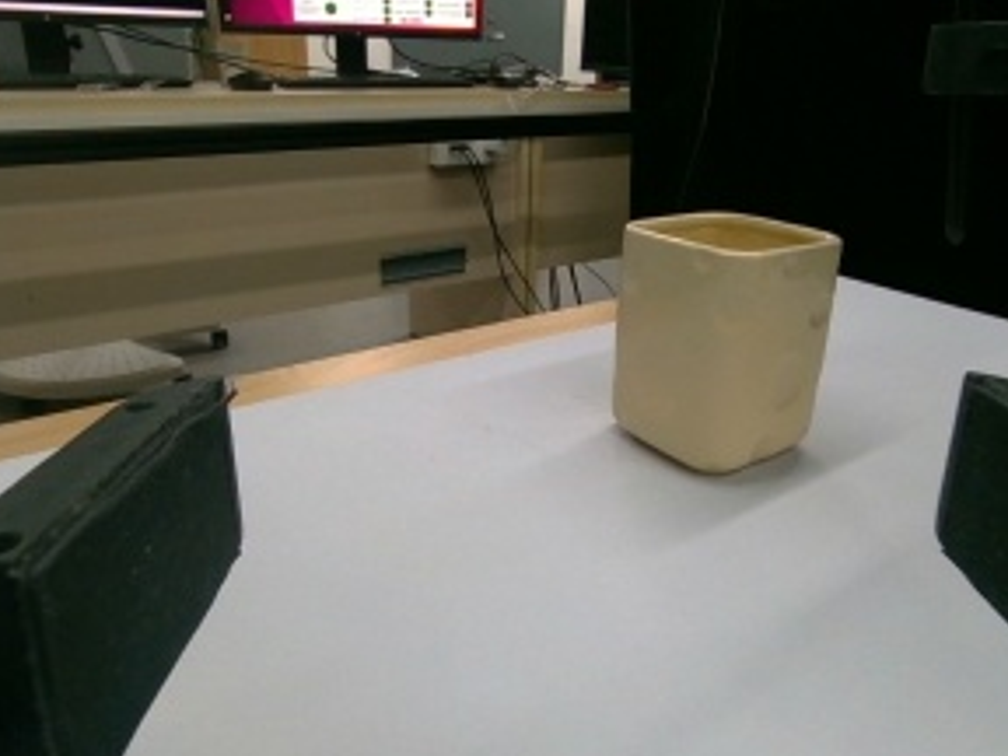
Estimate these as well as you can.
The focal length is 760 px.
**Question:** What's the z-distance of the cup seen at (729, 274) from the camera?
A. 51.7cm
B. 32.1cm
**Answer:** B

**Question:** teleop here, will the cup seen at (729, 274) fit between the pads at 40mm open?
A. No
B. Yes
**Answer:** A

